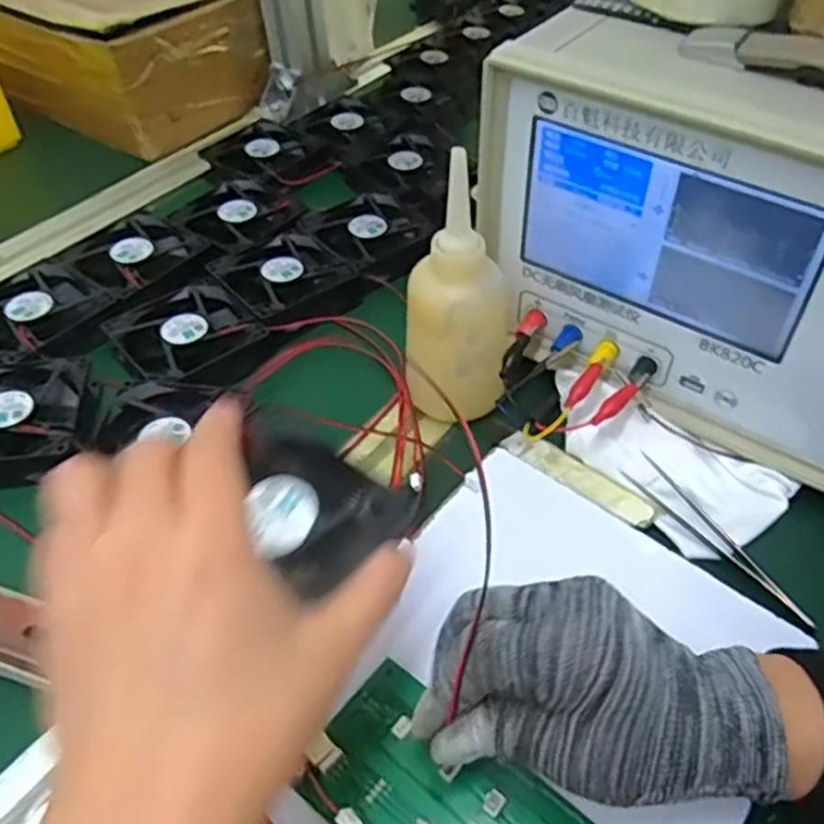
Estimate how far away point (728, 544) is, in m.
0.394
